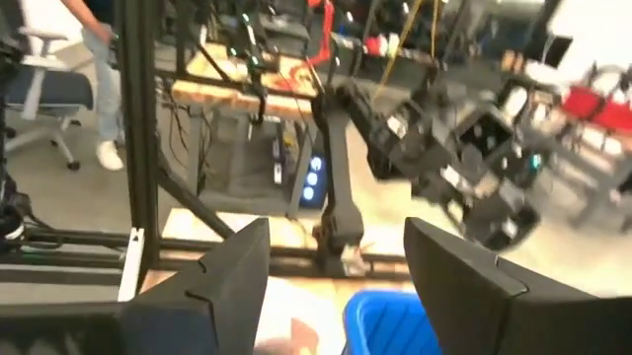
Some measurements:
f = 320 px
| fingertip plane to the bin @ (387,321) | 25.3 centimetres. |
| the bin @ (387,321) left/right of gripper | Right. |
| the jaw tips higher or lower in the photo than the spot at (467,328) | Higher. |
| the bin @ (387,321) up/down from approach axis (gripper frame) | Down: 29.3 centimetres. |
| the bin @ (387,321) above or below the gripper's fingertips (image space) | Below. |
